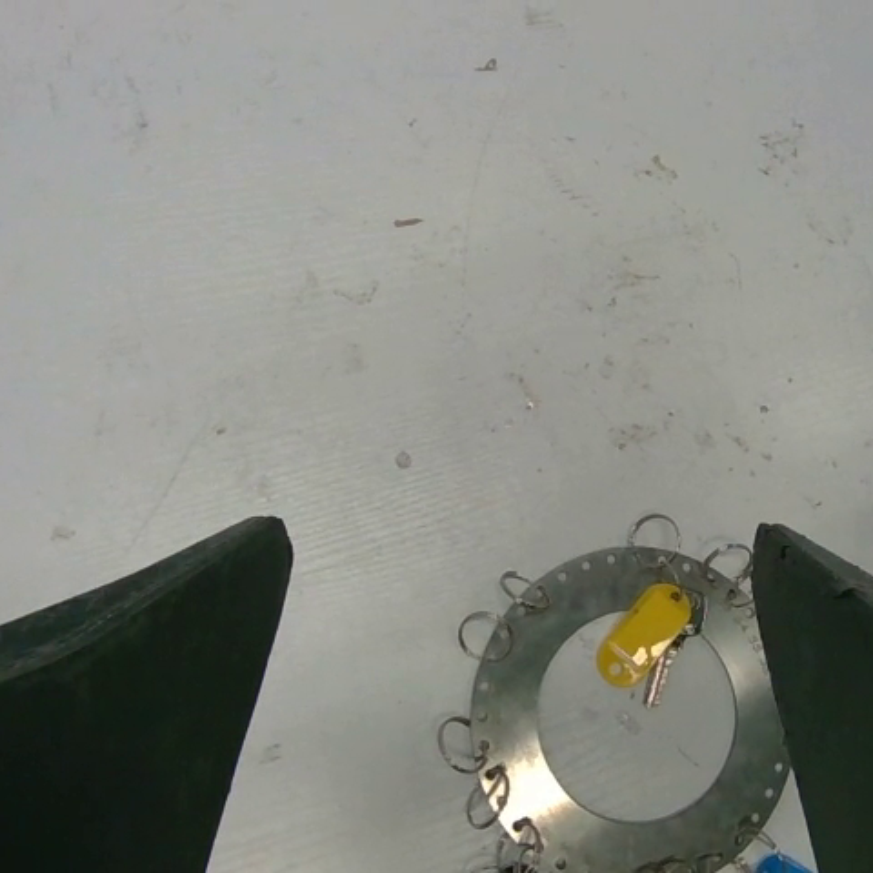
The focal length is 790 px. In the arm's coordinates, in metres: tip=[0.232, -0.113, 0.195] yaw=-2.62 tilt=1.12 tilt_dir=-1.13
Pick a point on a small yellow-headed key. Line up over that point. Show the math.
Small yellow-headed key: at (653, 622)
Spot straight below the gripper: (460, 586)
Offset right in the picture ≈ 0.082 m
Offset up in the picture ≈ -0.015 m
Picture right, in the arm's axes = (cos(yaw), sin(yaw)) = (cos(-2.62), sin(-2.62)) = (-0.867, -0.498)
Picture up, in the arm's axes = (-sin(yaw), cos(yaw)) = (0.498, -0.867)
Move = offset right × picture right + offset up × picture up = 0.082 × (-0.867, -0.498) + (-0.015) × (0.498, -0.867) = (-0.079, -0.028) m
New position = tip + move = (0.232, -0.113) + (-0.079, -0.028) = (0.153, -0.141) m
Length of the move = √((-0.079)² + (-0.028)²) = 0.084 m
Lined up before moving (within 0.02 m)? 0.084 ≥ 0.02, so no
